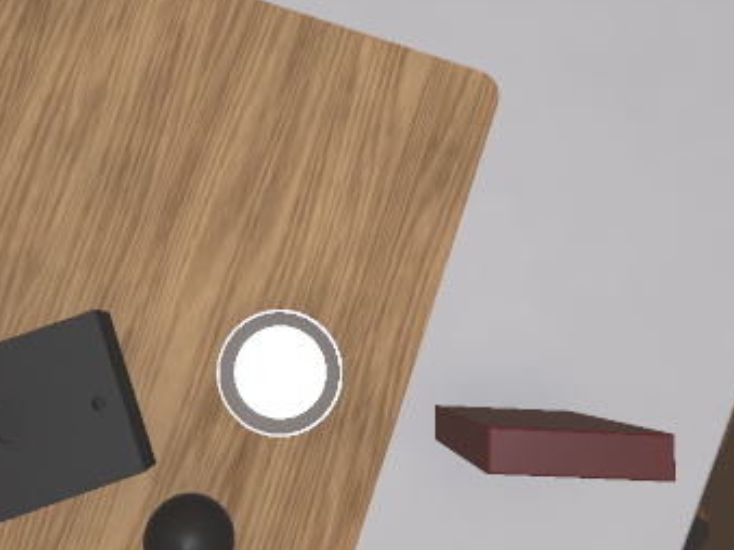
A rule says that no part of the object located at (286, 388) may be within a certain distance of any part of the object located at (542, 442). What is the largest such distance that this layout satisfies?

0.046 metres.

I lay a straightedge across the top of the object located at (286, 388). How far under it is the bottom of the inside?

0.009 metres.

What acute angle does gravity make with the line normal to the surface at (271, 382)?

0 degrees.

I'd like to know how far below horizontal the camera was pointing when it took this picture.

82 degrees.

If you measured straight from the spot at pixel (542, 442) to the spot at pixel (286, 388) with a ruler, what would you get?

0.133 metres.

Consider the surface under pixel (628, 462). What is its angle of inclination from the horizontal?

0 degrees.

